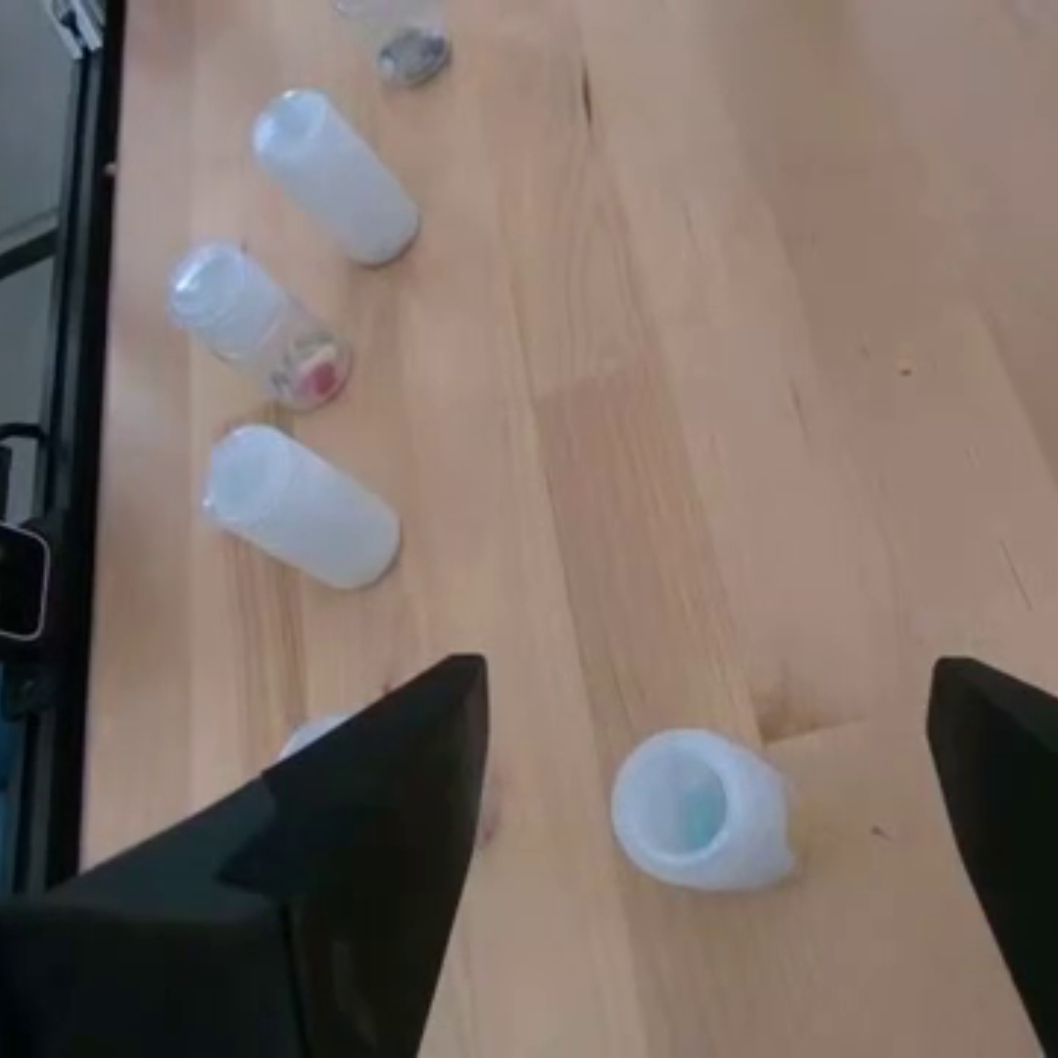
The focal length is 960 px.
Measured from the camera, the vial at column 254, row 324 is 31.5 centimeters away.
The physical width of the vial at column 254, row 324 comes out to 2.9 centimeters.
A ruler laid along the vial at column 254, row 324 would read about 6.6 centimeters.
